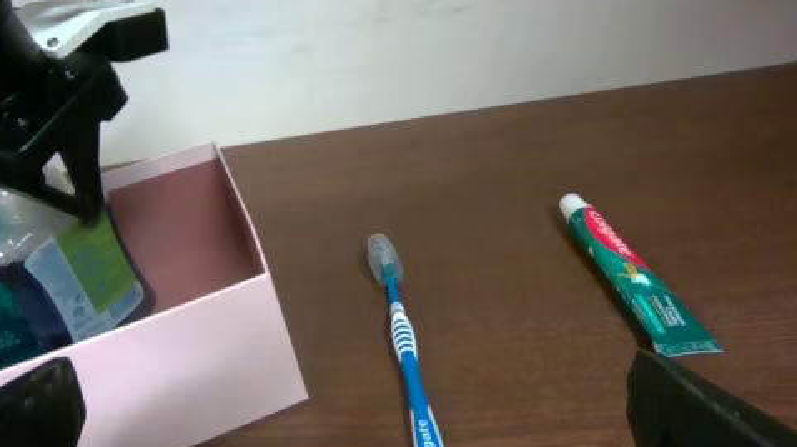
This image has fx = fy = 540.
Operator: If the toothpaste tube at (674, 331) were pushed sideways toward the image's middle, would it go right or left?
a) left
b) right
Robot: a
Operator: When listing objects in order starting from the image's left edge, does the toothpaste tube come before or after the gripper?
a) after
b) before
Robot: a
